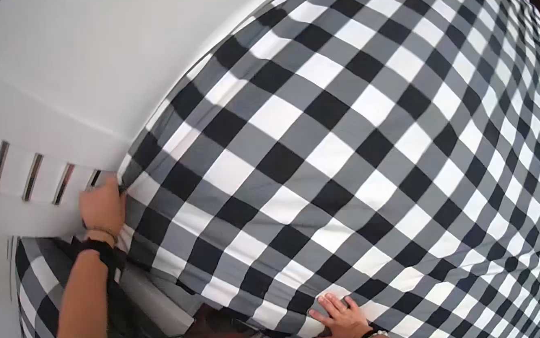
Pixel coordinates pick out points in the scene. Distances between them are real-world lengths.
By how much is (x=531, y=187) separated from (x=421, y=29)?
53.5cm

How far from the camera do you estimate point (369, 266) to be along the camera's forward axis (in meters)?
0.466

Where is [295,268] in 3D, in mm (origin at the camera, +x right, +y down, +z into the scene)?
(47, 199, 471)

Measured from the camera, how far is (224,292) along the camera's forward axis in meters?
0.453

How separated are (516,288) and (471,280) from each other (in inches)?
9.37

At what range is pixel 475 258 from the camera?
16.58 inches

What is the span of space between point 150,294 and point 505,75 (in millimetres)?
996

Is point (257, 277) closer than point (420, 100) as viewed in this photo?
No

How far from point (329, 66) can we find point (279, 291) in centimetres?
45.3

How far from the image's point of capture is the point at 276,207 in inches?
17.15

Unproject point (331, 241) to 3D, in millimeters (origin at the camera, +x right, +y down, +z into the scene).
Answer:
(117, 139, 457)

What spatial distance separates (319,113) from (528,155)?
2.072 feet

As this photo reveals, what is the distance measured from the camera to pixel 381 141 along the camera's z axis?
412 millimetres

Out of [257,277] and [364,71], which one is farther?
[257,277]

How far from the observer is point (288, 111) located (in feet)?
1.322

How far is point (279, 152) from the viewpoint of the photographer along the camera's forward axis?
40.6 centimetres

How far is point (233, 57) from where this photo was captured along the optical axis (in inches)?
17.29

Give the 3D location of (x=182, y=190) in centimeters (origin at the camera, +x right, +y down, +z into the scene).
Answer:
(-15.6, 3.6, 42.2)

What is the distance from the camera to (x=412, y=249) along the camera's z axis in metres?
0.444

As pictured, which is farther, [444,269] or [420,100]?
[444,269]

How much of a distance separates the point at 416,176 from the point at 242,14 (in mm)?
493
